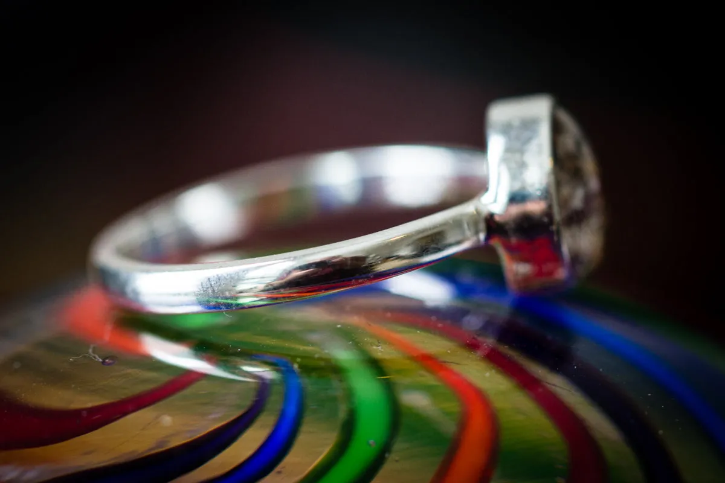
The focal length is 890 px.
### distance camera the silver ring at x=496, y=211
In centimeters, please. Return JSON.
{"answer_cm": 4.0}

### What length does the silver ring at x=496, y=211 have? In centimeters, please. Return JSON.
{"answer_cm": 2.4}

